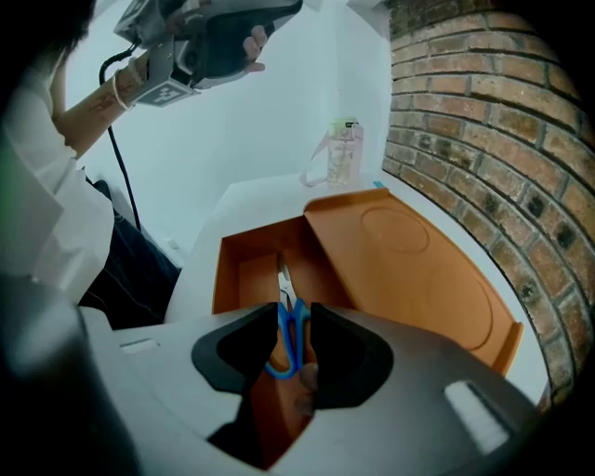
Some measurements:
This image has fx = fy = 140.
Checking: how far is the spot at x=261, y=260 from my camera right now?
Roughly 0.204 metres
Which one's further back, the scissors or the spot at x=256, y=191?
The spot at x=256, y=191
